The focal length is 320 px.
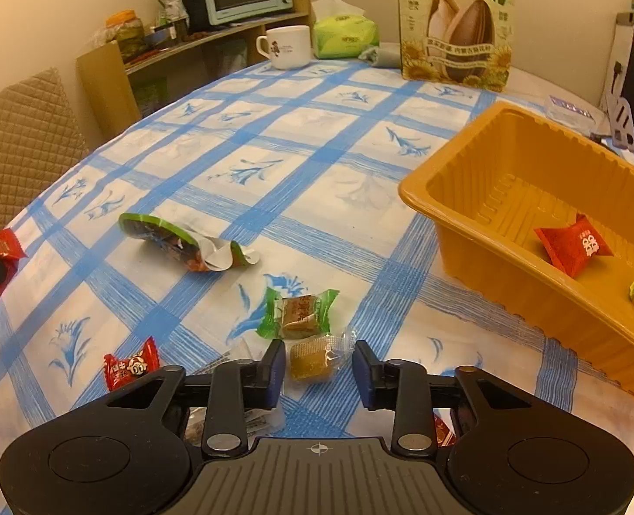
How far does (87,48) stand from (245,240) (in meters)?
1.202

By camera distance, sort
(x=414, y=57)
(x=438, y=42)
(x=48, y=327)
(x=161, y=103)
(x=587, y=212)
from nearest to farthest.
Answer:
(x=48, y=327) < (x=587, y=212) < (x=438, y=42) < (x=414, y=57) < (x=161, y=103)

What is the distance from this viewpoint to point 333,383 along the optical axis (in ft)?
0.532

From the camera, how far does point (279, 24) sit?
44.93 inches

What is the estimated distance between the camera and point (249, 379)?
88mm

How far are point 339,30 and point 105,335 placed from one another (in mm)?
677

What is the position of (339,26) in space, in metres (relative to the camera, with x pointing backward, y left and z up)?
(-0.563, -0.047, 0.487)

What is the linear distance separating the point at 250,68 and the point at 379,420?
710 millimetres

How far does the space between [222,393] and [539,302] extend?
6.42 inches

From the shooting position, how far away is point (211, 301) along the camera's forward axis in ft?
0.672

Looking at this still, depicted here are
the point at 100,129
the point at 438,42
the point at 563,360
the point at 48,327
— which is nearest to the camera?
the point at 563,360

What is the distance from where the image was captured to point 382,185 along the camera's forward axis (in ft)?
0.897

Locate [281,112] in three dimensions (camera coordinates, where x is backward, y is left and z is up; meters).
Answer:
(-0.403, 0.048, 0.192)

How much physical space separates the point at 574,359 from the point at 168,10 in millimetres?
1464

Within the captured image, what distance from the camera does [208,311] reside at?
0.657ft

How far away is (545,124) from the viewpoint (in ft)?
0.753

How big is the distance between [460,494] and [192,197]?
301 millimetres

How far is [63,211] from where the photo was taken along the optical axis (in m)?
0.311

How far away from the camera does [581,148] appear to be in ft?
0.696

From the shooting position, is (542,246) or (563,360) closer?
(563,360)

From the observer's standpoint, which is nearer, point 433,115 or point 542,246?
point 542,246

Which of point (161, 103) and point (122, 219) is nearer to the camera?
point (122, 219)

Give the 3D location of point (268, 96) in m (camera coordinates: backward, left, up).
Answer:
(-0.455, 0.074, 0.248)
